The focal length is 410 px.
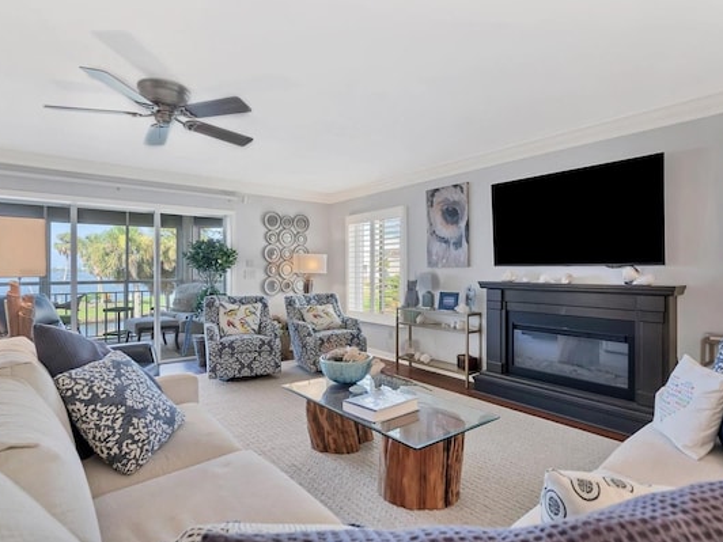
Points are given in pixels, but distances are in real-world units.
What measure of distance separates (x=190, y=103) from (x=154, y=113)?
0.24 metres

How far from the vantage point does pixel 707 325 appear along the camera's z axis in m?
2.88

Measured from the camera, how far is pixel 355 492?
2208mm

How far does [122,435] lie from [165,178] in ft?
14.1

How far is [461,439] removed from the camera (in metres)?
2.10

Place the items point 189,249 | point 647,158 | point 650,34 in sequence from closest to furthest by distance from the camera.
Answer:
1. point 650,34
2. point 647,158
3. point 189,249

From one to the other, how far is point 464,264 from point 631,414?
6.95 ft

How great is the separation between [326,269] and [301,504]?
5.18m

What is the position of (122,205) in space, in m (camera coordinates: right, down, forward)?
(-2.87, -0.78, 5.00)

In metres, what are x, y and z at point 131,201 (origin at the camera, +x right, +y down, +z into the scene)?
(-2.78, -0.83, 5.00)

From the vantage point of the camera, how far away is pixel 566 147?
3.68m

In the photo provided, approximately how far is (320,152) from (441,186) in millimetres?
1502

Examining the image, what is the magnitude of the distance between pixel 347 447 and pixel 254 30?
2.50 metres

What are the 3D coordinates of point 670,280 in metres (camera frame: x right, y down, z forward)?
(2.37, 0.07, 3.07)

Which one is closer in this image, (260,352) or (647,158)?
(647,158)

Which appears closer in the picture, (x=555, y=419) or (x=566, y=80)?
(x=566, y=80)

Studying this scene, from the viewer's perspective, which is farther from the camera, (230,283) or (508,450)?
(230,283)

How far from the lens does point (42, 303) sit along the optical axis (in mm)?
3645

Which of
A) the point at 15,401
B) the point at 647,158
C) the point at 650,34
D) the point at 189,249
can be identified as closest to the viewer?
the point at 15,401

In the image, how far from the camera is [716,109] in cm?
283

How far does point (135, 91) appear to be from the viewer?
2342mm

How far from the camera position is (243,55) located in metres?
2.34

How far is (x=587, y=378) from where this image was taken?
11.3 ft
